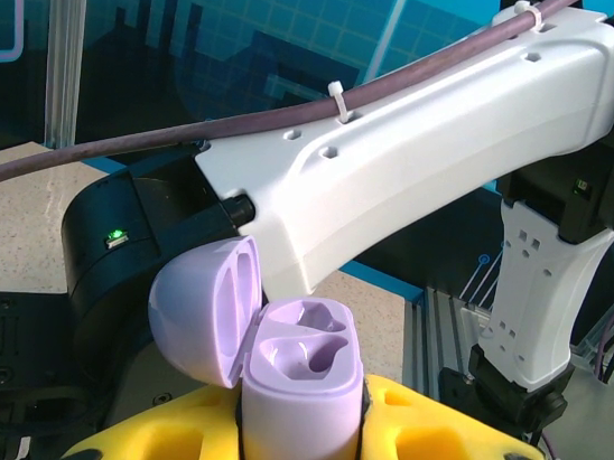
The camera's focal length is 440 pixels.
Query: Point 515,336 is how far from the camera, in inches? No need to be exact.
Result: 14
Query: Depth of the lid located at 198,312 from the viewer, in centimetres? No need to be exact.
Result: 7
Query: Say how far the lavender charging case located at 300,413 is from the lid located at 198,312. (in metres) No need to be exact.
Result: 0.02
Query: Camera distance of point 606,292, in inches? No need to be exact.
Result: 28
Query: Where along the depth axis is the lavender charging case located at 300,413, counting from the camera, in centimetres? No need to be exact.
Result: 6
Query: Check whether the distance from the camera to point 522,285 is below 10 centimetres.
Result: Nope
